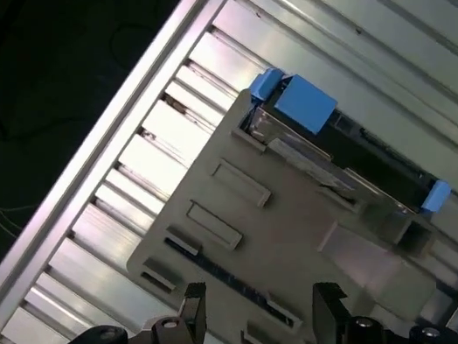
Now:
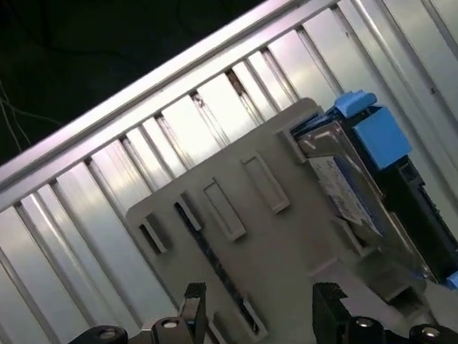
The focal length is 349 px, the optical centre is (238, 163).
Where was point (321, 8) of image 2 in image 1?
[223, 1]
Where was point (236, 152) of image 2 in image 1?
[202, 167]
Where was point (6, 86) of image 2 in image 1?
out of view
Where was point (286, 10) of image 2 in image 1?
[193, 17]
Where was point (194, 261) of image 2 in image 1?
[207, 283]
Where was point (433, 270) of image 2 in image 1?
[406, 204]
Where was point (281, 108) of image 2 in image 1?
[226, 108]
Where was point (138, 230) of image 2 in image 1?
[142, 278]
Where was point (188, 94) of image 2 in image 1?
[136, 133]
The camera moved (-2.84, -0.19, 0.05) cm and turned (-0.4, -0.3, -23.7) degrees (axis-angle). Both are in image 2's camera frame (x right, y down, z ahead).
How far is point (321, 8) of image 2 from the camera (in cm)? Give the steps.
In image 1: (223, 1)
Lens distortion: small
Corrected for the turn = (223, 1) rotated by (0.4, 0.3, 23.7) degrees = (292, 6)
Disparity in x = 292 - 321 = -29 px
Pixels from centre = 292 - 238 = 54 px
Depth = (focal length · move right - pixels from centre · move ahead) / disparity = (349 · (-2.84) - 54 · 0.05) / (-29) = (-991.16 - 2.7) / (-29) = -993.86 / (-29) = 34.3 cm
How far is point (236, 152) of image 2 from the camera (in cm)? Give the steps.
In image 1: (202, 167)
Lens distortion: small
Corrected for the turn = (202, 167) rotated by (0.4, 0.3, 23.7) degrees = (206, 150)
Disparity in x = 206 - 236 = -30 px
Pixels from centre = 206 - 238 = -32 px
Depth = (focal length · move right - pixels from centre · move ahead) / disparity = (349 · (-2.84) - (-32) · 0.05) / (-30) = (-991.16 - (-1.6)) / (-30) = -989.56 / (-30) = 33.0 cm
